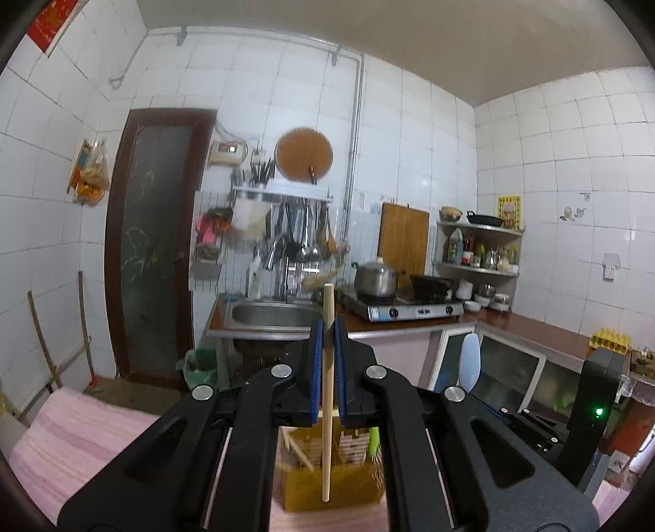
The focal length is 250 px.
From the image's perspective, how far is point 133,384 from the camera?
4.057 ft

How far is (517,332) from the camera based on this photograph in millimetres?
1143

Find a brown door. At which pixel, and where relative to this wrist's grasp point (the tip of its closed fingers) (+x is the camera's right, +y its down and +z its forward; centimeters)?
[152, 246], offset (-107.5, -12.4, 114.7)

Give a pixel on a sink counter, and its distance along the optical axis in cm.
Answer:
(270, 315), 118.1 cm

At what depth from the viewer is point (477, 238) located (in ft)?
5.99

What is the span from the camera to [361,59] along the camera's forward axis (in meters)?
1.51

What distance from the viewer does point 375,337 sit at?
1178 mm

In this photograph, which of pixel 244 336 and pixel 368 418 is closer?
pixel 368 418

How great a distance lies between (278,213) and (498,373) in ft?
5.54

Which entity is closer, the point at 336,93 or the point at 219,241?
the point at 219,241

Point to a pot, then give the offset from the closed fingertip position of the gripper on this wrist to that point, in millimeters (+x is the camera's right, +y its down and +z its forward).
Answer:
(375,280), offset (248, 71, 1175)

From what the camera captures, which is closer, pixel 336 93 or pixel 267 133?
pixel 267 133

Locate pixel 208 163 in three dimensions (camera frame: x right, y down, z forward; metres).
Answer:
(-0.716, -0.580, 1.317)

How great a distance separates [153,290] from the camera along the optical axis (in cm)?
130.6

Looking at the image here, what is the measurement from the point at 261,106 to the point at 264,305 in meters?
1.24

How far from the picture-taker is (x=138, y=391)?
3.911 ft

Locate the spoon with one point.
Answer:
[470, 364]

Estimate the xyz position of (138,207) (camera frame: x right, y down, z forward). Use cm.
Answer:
(-116.5, -33.0, 121.8)

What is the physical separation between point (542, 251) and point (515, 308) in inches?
20.09

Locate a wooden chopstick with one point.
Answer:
(326, 409)

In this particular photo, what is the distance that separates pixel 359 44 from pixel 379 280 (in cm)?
177.8

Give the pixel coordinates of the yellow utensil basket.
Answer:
(303, 491)

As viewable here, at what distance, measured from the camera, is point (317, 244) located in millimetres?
1516
